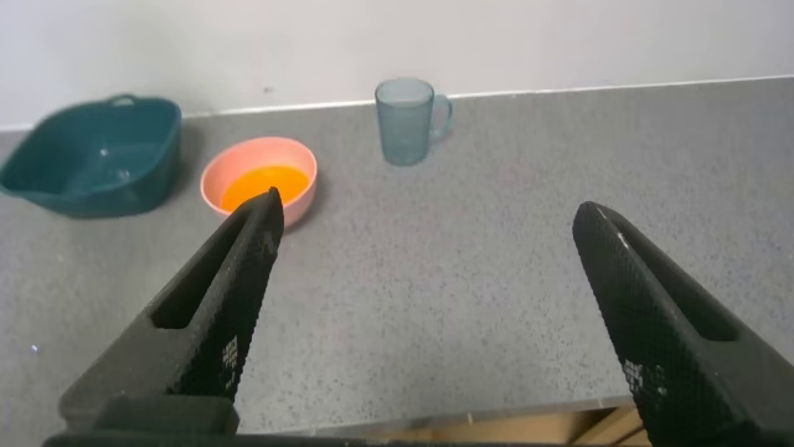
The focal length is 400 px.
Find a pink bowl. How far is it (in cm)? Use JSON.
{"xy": [268, 150], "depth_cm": 57.3}
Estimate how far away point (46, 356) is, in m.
0.438
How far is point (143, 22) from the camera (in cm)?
61.9
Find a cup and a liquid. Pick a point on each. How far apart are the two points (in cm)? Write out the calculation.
Cup: pixel (398, 111), depth ≈ 55.4 cm
Liquid: pixel (288, 179), depth ≈ 57.0 cm
Gap in the image plane ≈ 18.1 cm
Depth gap = 57.0 - 55.4 = 1.6 cm
Distance = √(gap in the image plane² + depth gap²) = √(18.1² + 1.6²) = 18.2 cm
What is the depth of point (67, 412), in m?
0.061
